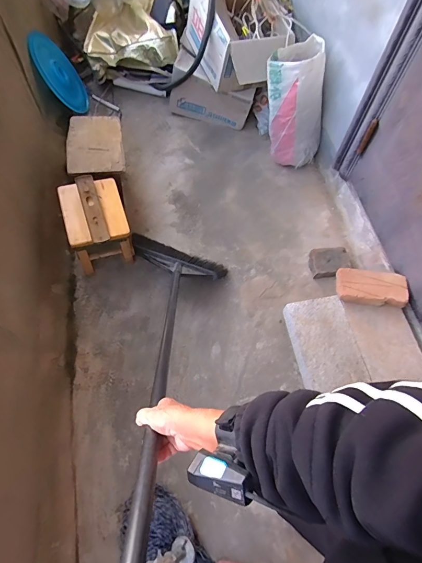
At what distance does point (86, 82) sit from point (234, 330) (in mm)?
1437

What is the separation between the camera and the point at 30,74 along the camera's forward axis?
1.318 metres

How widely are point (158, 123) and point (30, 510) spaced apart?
5.141ft

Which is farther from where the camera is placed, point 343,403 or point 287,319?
point 287,319

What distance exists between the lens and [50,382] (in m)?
1.091

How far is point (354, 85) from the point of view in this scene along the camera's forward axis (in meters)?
1.288

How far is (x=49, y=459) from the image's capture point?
998 mm

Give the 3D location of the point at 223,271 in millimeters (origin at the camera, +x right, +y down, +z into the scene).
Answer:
(49, -38, 1341)

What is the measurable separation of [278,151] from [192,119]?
46.9cm

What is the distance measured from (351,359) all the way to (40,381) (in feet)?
3.295

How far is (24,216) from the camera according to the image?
1087mm

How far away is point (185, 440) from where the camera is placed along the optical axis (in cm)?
44.2

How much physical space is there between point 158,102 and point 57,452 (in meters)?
1.596

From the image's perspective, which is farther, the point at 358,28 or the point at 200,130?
the point at 200,130

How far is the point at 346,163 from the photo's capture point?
1.437 m

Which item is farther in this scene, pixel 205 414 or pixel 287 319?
pixel 287 319

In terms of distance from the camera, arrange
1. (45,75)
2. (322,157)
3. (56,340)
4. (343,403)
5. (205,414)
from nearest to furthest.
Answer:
(343,403)
(205,414)
(56,340)
(45,75)
(322,157)

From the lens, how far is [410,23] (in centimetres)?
94.6

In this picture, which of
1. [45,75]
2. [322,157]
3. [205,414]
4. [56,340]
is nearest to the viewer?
[205,414]

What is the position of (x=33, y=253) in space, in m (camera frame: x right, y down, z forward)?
(-0.596, -0.094, 1.137)

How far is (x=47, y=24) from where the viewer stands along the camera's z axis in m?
1.617

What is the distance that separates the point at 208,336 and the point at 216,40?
113.7cm

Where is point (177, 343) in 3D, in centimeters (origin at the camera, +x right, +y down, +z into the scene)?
(-12.2, 22.1, 121.5)
